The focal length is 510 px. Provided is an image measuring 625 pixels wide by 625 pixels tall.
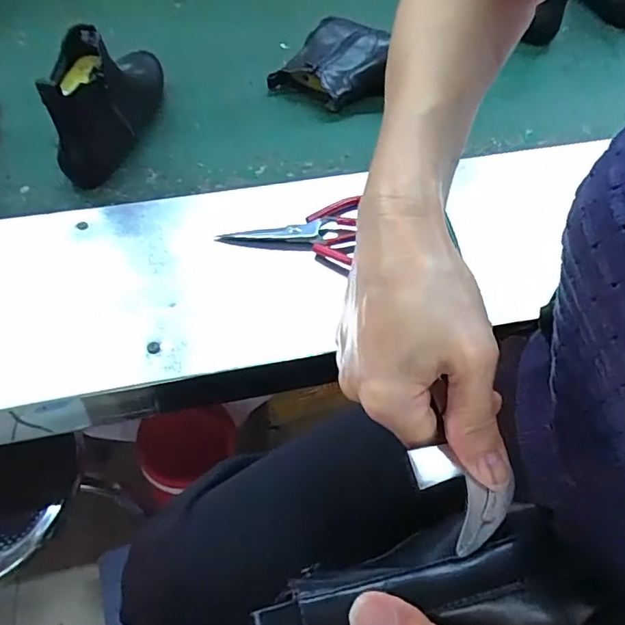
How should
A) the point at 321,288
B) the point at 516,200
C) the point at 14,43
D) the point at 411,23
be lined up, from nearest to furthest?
the point at 411,23
the point at 321,288
the point at 516,200
the point at 14,43

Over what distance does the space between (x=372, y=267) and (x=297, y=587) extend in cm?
14.0

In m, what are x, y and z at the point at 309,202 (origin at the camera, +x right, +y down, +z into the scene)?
(-0.003, -0.119, 0.552)

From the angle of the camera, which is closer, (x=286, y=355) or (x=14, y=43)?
(x=286, y=355)

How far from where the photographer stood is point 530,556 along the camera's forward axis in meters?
0.220

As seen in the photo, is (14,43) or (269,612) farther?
(14,43)

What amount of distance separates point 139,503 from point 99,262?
1.408ft

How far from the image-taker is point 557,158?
0.640 m

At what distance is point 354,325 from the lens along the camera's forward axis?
24.0 centimetres

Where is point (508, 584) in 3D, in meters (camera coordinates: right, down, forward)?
(0.081, 0.113, 0.213)

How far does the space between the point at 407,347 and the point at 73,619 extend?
110.0 centimetres

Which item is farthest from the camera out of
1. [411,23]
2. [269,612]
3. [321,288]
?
[321,288]

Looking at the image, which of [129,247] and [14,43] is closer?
[129,247]

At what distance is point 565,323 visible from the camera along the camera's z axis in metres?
0.217

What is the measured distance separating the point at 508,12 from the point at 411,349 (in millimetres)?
203

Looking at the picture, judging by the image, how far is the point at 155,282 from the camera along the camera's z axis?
0.501m

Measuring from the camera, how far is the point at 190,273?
507 mm

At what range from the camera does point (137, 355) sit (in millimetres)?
461

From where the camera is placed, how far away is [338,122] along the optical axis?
2.342ft

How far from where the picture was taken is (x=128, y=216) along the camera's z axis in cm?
55.1

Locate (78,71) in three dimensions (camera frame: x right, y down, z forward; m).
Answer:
(-0.254, -0.262, 0.559)

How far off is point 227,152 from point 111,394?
1.194ft

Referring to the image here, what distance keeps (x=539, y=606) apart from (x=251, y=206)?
1.461ft
